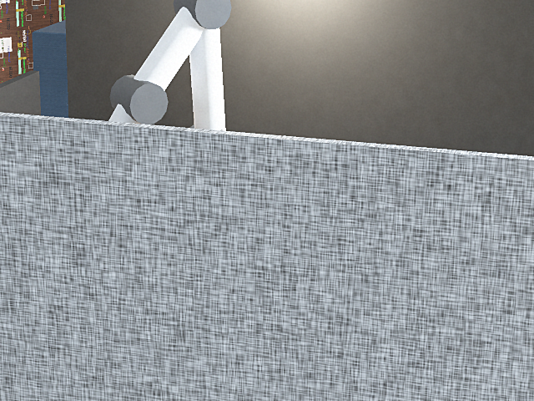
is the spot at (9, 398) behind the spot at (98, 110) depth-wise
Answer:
No
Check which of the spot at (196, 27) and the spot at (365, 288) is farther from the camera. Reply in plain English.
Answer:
The spot at (196, 27) is deeper.
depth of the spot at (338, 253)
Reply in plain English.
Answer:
It's about 1.87 m away.
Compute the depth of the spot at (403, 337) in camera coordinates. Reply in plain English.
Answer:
Roughly 1.88 m.
